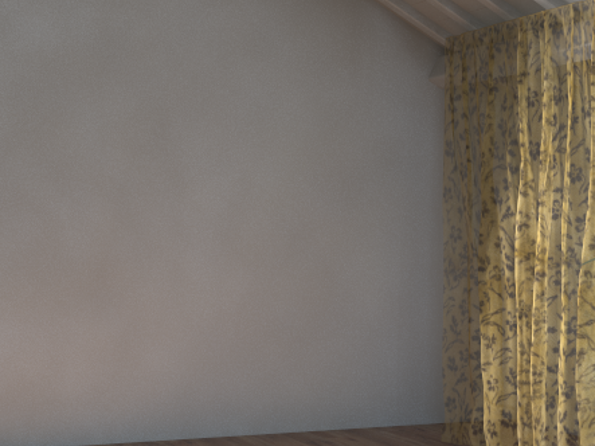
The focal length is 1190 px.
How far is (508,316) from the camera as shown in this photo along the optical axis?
1613 centimetres

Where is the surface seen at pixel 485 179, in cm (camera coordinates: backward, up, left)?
(-2615, 97, -417)

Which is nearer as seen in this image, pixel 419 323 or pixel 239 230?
pixel 239 230

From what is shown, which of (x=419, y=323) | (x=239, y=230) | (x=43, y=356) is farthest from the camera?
(x=419, y=323)

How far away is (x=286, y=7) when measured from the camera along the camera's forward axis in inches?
305

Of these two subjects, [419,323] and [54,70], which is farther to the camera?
[419,323]

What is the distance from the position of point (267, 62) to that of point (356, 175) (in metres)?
0.96

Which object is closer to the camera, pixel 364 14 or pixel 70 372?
pixel 70 372

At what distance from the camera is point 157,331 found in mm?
7403

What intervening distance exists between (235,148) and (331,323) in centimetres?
131

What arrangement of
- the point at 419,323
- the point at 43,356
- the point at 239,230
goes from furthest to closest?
the point at 419,323 → the point at 239,230 → the point at 43,356

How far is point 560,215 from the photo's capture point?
54.6ft

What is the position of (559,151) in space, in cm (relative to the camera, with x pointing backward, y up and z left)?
(-1672, 102, -373)

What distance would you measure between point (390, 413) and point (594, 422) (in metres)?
15.3

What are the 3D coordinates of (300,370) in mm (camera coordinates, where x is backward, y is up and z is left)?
(-7778, -950, -22)

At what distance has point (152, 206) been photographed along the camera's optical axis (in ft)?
24.2

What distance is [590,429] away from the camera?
22.5m

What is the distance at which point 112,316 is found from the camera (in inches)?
287

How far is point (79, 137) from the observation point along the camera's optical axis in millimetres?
7215

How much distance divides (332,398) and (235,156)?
1.71 m

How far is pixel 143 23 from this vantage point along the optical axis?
737cm

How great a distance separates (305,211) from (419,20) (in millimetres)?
1474

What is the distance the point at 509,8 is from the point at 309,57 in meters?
1.41
